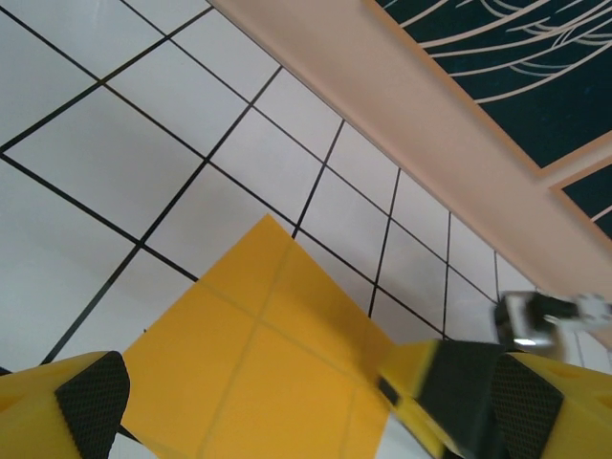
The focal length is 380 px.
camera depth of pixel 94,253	23.8 cm
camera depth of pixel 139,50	33.7 cm
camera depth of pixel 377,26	43.2 cm
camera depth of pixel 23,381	7.5 cm
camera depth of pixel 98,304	22.6 cm
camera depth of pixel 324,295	33.3 cm
